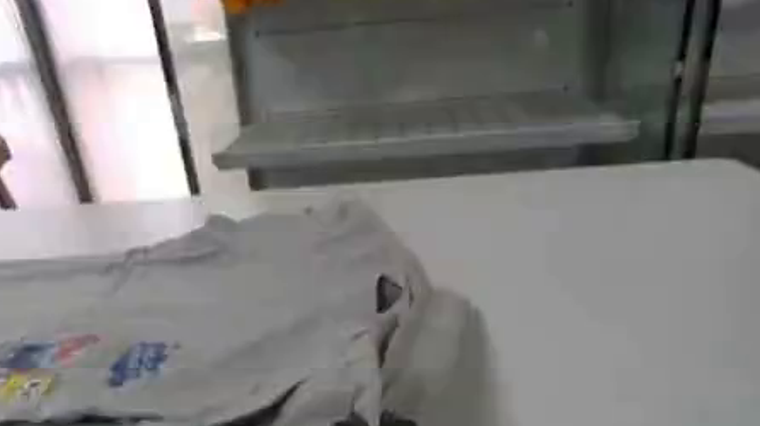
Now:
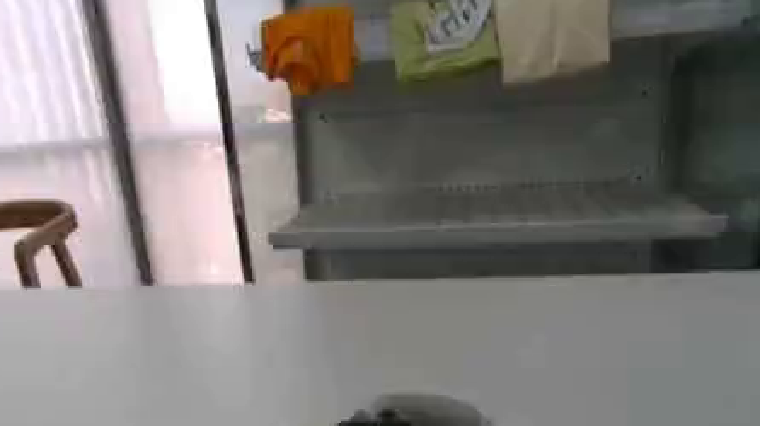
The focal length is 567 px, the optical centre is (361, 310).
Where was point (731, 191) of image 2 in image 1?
[642, 99]
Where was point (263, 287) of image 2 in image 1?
[208, 199]
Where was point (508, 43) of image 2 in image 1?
out of view
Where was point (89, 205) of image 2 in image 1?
[20, 134]
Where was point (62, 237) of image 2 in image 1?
out of view
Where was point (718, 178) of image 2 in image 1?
[633, 86]
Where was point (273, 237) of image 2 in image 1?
[217, 158]
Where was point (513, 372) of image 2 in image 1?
[434, 250]
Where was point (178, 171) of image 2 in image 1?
[110, 95]
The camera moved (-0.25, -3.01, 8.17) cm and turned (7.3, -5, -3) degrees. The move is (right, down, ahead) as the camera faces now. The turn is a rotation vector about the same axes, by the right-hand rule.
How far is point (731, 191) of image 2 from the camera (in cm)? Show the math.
In image 1: (642, 99)
Lens distortion: small
With the camera's turn undone = (642, 99) rotated by (-7.3, 5, 3) degrees = (704, 186)
Shift in x = 704 - 731 = -27 px
Pixels from centre = 704 - 361 = 343 px
Depth = (focal length * move right - pixels from centre * move ahead) / shift = (567 * (-0.25) - 343 * 8.17) / (-27) = (-141.75 - 2802.31) / (-27) = -2944.06 / (-27) = 109.0 cm
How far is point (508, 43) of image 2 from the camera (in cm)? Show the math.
In image 1: out of view, so can't triangulate
Estimated depth ≈ 100.4 cm
